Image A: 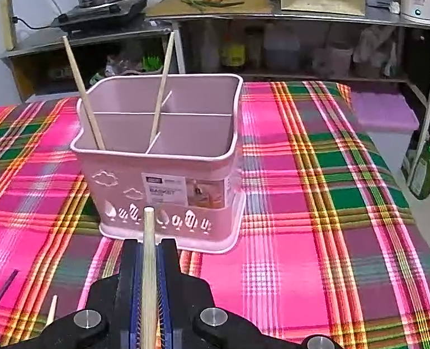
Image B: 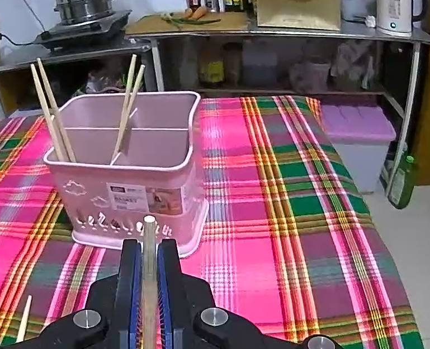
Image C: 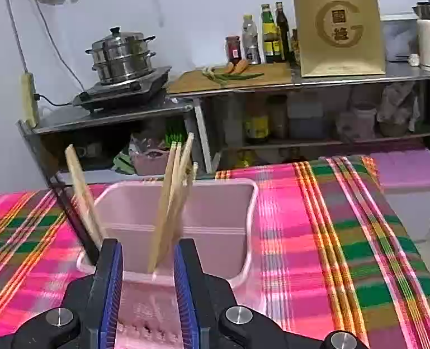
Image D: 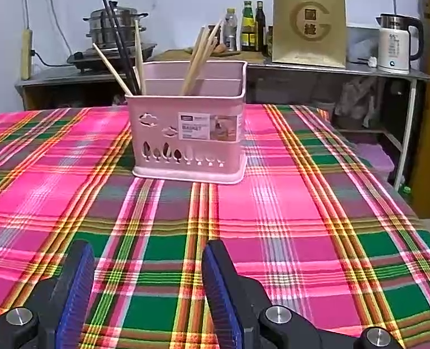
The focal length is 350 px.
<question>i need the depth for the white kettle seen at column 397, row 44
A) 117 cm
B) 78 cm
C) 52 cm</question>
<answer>A) 117 cm</answer>
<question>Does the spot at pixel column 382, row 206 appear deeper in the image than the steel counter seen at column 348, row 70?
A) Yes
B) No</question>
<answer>B) No</answer>
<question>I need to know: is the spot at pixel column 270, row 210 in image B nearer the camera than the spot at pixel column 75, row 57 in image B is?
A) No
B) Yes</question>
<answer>B) Yes</answer>
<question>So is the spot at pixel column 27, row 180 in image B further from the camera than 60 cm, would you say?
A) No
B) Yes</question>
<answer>A) No</answer>
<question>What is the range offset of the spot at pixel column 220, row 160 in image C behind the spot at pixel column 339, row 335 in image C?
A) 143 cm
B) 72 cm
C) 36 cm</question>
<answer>A) 143 cm</answer>
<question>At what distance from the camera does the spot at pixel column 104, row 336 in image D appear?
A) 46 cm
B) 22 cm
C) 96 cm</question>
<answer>B) 22 cm</answer>
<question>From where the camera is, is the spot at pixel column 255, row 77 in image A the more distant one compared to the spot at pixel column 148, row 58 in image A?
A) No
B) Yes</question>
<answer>B) Yes</answer>
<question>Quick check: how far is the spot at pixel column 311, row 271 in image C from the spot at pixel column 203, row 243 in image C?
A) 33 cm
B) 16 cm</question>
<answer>B) 16 cm</answer>
